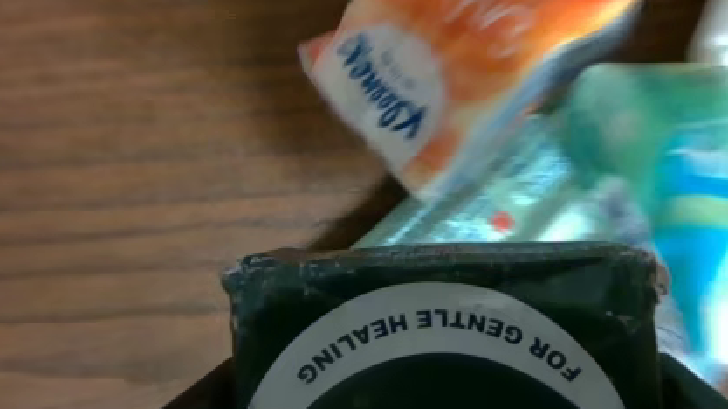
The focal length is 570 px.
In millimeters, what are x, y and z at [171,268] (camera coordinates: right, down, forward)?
(-59, 20, 184)

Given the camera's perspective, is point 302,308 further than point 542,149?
No

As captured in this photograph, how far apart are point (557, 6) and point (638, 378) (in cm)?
9.4

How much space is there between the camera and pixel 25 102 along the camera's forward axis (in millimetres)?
173

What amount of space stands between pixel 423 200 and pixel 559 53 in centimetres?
5.2

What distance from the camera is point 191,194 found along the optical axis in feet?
0.589

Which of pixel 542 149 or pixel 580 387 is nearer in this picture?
pixel 580 387

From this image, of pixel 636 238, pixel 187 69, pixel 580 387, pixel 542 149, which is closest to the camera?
pixel 580 387

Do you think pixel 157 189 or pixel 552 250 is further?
pixel 157 189

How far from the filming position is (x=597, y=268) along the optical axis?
0.071m

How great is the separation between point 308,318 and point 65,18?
0.455 ft

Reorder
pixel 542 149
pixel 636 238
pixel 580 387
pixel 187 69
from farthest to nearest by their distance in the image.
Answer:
pixel 187 69 > pixel 542 149 > pixel 636 238 > pixel 580 387

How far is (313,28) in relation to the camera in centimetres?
17.1

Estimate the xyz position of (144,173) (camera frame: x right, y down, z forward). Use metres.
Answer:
(-0.065, -0.009, 0.178)

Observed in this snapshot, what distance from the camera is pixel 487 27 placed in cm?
13.4

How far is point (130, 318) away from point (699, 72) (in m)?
0.178

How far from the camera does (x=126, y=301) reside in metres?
0.186

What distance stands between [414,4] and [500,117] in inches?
1.38

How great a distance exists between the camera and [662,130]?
0.120 meters

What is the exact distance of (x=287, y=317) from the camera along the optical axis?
0.245ft

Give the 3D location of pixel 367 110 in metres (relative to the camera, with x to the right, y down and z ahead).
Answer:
(0.001, -0.023, 0.142)

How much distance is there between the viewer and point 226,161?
0.583 feet
